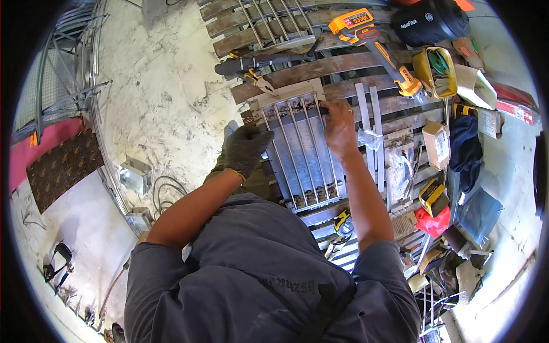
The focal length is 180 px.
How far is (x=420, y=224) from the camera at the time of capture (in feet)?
2.007

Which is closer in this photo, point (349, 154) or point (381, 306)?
point (381, 306)

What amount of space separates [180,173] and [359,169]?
1.531 meters

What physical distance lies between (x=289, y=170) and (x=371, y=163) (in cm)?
26.9

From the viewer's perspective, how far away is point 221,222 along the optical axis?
35.1 centimetres

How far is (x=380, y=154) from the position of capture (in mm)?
499

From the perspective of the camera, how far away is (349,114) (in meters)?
0.393

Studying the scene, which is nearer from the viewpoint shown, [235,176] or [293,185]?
[235,176]

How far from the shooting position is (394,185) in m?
0.547

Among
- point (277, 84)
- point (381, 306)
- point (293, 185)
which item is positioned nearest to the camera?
point (381, 306)

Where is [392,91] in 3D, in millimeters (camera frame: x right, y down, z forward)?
(350, -259, 413)

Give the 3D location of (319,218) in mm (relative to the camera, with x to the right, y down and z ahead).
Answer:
(144, 154, 600)

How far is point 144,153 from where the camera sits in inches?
53.78

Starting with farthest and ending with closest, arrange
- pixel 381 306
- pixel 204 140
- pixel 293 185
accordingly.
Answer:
pixel 204 140
pixel 293 185
pixel 381 306

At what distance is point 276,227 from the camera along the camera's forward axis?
34.8cm

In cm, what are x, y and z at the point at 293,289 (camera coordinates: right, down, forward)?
(2.2, 17.6, 22.9)

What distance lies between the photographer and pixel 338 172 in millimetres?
523

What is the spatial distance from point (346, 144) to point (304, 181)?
7.36 inches

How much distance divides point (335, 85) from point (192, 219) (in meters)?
0.485

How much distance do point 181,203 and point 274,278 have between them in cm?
25.1

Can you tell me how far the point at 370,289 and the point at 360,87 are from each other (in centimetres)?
48.7

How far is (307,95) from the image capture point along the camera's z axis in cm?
42.5
